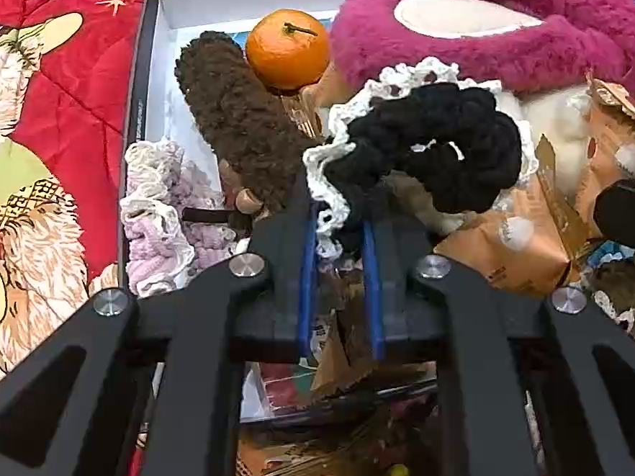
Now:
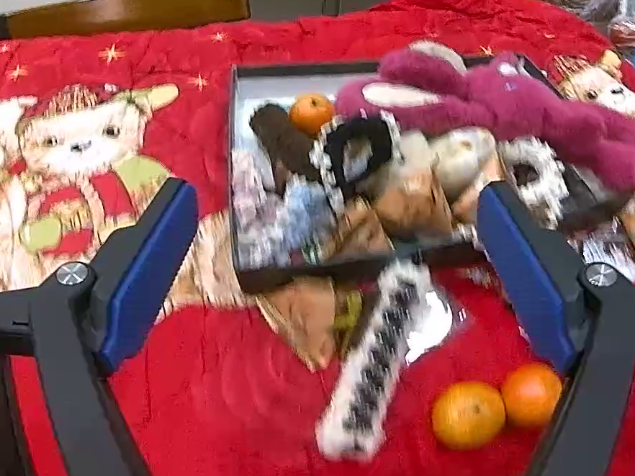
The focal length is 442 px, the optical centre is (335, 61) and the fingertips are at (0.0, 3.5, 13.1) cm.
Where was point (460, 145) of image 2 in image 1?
[577, 117]
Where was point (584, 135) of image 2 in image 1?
out of view
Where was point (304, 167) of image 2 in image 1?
[271, 172]
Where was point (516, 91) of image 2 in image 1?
out of view
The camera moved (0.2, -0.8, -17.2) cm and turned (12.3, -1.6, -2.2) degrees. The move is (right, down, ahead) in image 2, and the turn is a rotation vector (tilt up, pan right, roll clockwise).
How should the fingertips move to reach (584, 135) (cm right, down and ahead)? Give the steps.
Match in image 1: out of view, so can't triangulate
Depth by eye ≈ 29.9 cm
Right of the camera ≈ 19.2 cm
Down from the camera ≈ 5.7 cm
From the fingertips = (right, down, depth) − fingertips = (19.2, 5.7, 29.9) − (0.0, 3.5, 13.1) = (19.2, 2.2, 16.8) cm
Between the fingers? no
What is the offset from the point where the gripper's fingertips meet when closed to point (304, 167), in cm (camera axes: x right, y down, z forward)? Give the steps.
Match in image 1: (271, 172)
Lens distortion: small
Corrected for the turn = (271, 172) rotated by (-12.3, 1.6, 2.2) degrees = (272, 277)
Shift in y = 277 − 167 = 110 px
Pixels from centre = 277 − 61 = 216 px
Depth = (focal length × move down − pixels from centre × move ahead) ÷ shift = (442 × (-0.8) − 216 × (-17.2)) ÷ 110 = (-353.6 − (-3715.2)) ÷ 110 = 3361.6 ÷ 110 = 30.6 cm
Right of the camera ≈ -2.2 cm
Down from the camera ≈ 7.5 cm
From the fingertips = (right, down, depth) − fingertips = (-2.2, 7.5, 30.6) − (0.0, 3.5, 13.1) = (-2.2, 4.0, 17.5) cm
Between the fingers? no
